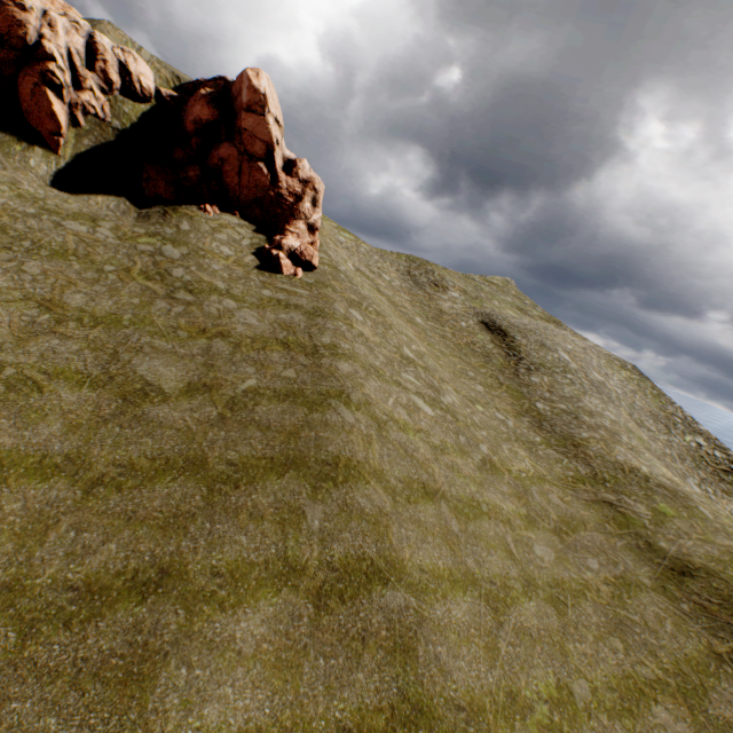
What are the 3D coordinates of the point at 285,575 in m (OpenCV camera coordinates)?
(-2.12, 5.50, 9.64)

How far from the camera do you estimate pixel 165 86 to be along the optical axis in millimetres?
24031

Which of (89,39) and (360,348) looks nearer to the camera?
(360,348)

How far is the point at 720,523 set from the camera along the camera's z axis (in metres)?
20.1

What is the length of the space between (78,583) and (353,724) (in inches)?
270

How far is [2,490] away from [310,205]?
72.1 ft

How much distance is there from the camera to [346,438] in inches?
530

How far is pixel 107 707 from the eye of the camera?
6.88 meters

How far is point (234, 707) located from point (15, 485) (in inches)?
297

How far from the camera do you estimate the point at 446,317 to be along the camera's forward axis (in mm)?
37156

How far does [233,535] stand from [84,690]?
12.4 feet

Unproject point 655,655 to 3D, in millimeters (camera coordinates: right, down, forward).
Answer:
(10073, 10073, 12766)

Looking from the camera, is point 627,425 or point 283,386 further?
point 627,425

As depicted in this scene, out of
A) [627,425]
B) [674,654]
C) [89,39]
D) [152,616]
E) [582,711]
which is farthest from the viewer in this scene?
[627,425]

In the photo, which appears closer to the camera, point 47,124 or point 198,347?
point 198,347

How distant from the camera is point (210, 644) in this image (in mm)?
8031

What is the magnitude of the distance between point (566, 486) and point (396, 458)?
40.7 feet

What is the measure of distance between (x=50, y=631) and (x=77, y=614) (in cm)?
45

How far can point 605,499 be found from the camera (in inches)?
795

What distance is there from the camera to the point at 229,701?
7.50 m

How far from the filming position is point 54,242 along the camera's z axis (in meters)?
15.6

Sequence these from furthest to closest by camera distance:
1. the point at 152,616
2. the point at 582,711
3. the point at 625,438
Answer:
the point at 625,438 > the point at 582,711 > the point at 152,616

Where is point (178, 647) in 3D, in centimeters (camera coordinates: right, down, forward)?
(-399, 595, 776)
